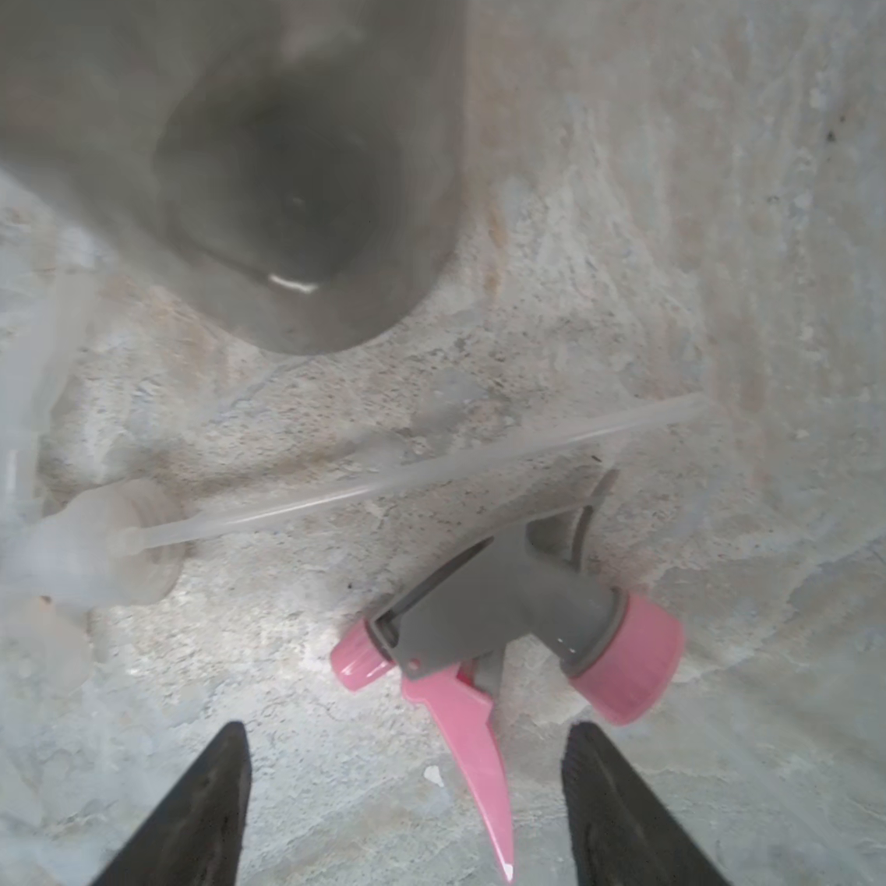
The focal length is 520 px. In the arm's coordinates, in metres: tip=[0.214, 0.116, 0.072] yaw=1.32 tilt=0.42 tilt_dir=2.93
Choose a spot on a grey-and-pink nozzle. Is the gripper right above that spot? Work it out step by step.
Grey-and-pink nozzle: at (517, 613)
Spot straight below the gripper: (413, 638)
Offset right in the picture ≈ 0.028 m
Offset up in the picture ≈ 0.007 m
Picture right, in the arm's axes = (cos(yaw), sin(yaw)) = (cos(1.32), sin(1.32)) = (0.248, 0.969)
Picture up, in the arm's axes = (-sin(yaw), cos(yaw)) = (-0.969, 0.248)
Move = offset right × picture right + offset up × picture up = 0.028 × (0.248, 0.969) + 0.007 × (-0.969, 0.248) = (0.000, 0.029) m
Target = tip + move = (0.214, 0.116) + (0.000, 0.029) = (0.214, 0.145) m
Length of the move = √(0.000² + 0.029²) = 0.029 m
Lined up (within 0.02 m)? 0.029 ≥ 0.02, so no
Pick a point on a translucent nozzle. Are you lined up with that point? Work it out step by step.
Translucent nozzle: at (21, 478)
Spot straight below the gripper: (413, 638)
Offset right in the picture ≈ -0.109 m
Offset up in the picture ≈ 0.039 m
Picture right, in the arm's axes = (cos(yaw), sin(yaw)) = (cos(1.32), sin(1.32)) = (0.248, 0.969)
Picture up, in the arm's axes = (-sin(yaw), cos(yaw)) = (-0.969, 0.248)
Move = offset right × picture right + offset up × picture up = -0.109 × (0.248, 0.969) + 0.039 × (-0.969, 0.248) = (-0.065, -0.096) m
Target = tip + move = (0.214, 0.116) + (-0.065, -0.096) = (0.149, 0.020) m
Length of the move = √((-0.065)² + (-0.096)²) = 0.116 m
Lined up (within 0.02 m)? 0.116 ≥ 0.02, so no
